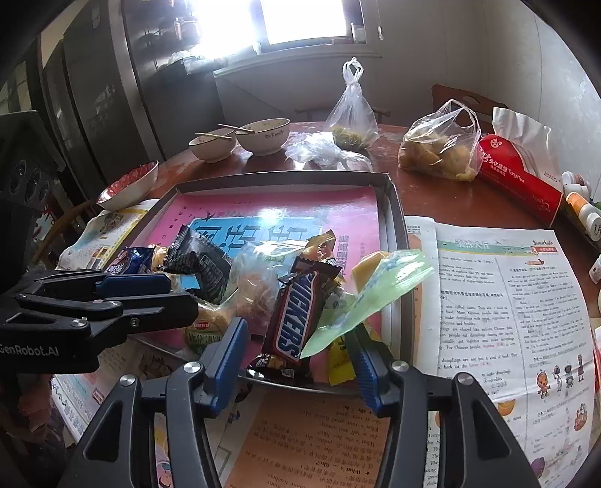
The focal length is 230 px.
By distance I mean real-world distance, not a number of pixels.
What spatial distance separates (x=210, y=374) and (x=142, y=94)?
1047 mm

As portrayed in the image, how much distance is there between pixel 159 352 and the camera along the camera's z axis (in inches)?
6.60

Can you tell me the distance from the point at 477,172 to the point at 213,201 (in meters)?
0.410

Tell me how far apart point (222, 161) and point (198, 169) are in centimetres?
5.6

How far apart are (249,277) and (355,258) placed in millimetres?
93

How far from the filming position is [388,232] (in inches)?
8.00

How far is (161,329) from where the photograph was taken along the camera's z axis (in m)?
0.100

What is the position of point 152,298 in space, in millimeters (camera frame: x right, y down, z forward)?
(-75, 18, 100)

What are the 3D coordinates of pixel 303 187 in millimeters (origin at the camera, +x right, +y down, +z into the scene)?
(7, -93, 273)

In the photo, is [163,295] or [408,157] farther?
[408,157]

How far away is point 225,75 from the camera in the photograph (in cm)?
94.7

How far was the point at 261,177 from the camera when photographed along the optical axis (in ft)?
0.912

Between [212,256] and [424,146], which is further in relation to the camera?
[424,146]

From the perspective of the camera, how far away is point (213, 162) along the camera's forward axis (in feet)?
1.497

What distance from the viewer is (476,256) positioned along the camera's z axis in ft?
0.620

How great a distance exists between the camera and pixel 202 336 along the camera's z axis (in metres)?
0.131

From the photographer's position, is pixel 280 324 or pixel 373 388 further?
pixel 280 324
